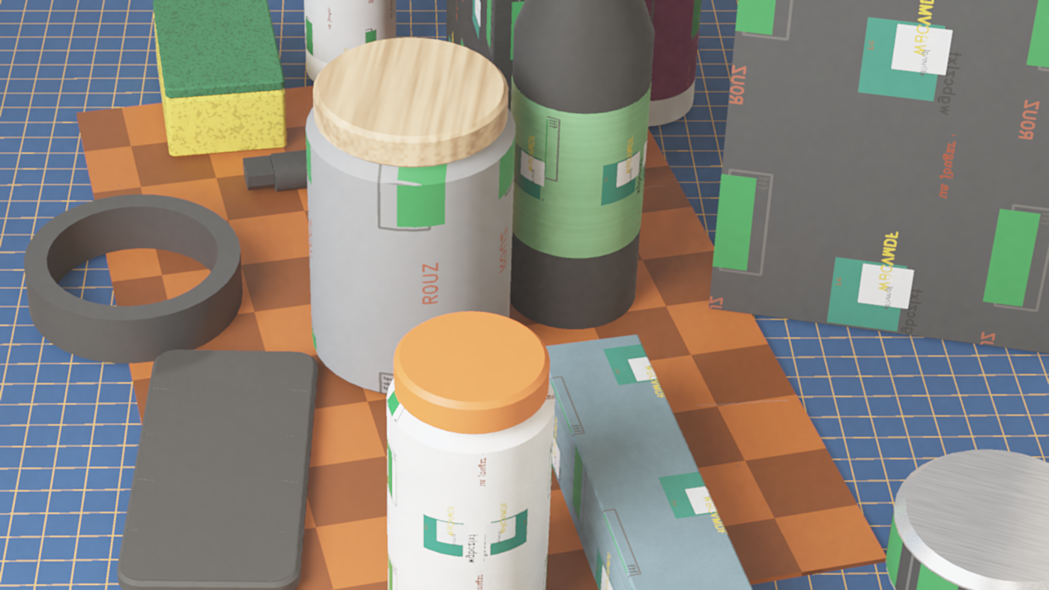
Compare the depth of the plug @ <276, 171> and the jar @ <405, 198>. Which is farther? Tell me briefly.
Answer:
My answer is the plug.
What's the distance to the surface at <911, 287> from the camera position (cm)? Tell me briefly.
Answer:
About 105.3 centimeters from the camera.
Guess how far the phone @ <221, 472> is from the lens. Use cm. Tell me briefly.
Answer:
I'd estimate 96.9 centimeters.
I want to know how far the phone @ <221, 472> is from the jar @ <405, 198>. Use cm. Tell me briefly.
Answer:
Just about 13.6 centimeters.
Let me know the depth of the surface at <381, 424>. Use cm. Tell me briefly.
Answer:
100.9 centimeters, roughly.
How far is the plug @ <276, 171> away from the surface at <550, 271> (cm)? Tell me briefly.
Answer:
About 16.4 centimeters apart.
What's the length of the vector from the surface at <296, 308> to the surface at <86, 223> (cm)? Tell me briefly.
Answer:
Approximately 10.6 centimeters.
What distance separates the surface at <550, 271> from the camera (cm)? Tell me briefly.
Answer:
Roughly 104.8 centimeters.
